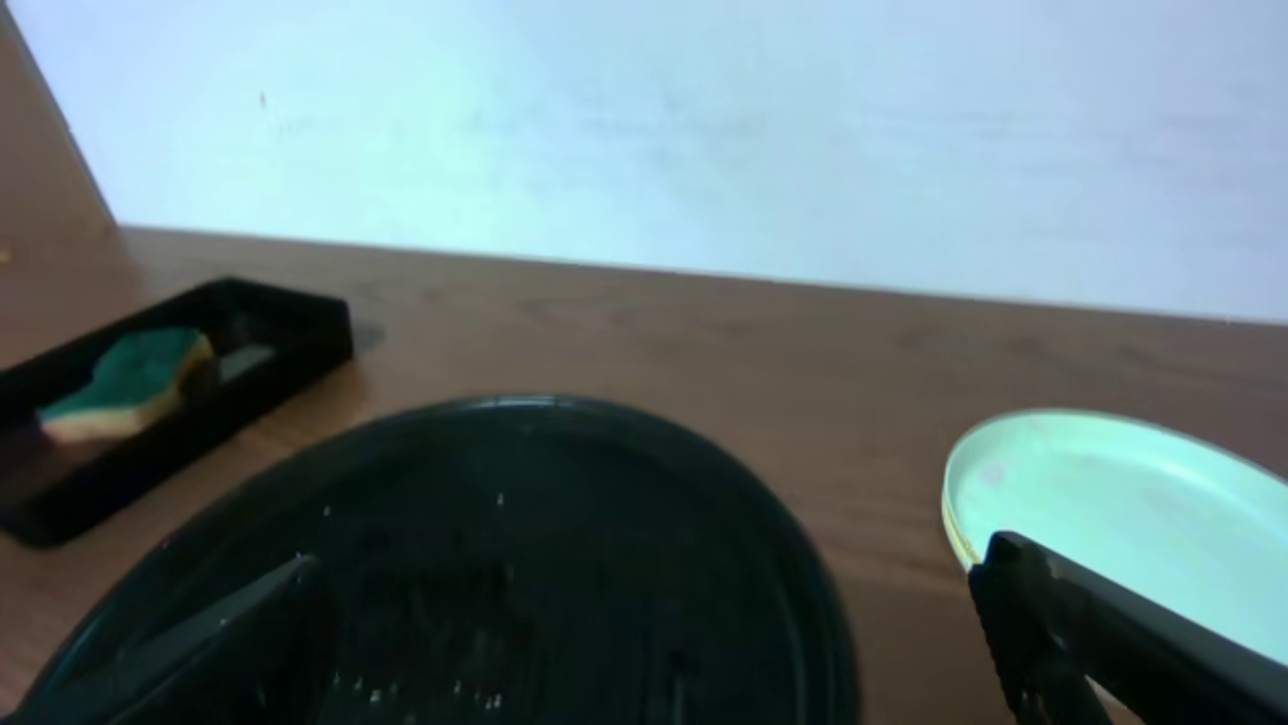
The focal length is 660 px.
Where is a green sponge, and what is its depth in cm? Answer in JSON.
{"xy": [131, 393], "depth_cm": 47.1}
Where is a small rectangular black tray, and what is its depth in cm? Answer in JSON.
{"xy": [69, 484], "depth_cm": 37.8}
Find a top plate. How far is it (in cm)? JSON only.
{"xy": [1119, 492], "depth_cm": 35.7}
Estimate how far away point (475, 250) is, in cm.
73.3
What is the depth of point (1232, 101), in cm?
46.3
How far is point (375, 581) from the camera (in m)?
0.345
